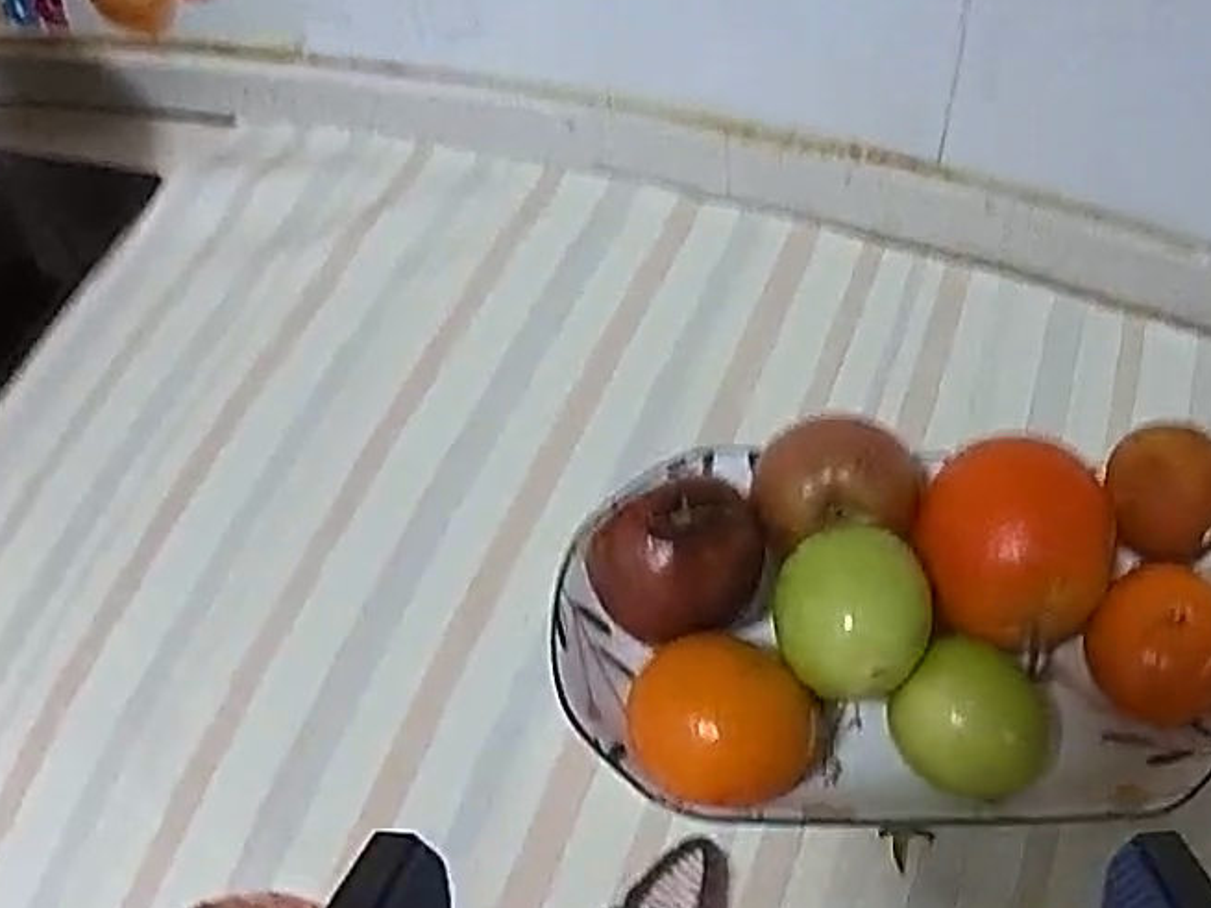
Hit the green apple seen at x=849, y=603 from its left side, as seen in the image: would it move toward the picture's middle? No.
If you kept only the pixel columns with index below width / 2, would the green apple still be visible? No.
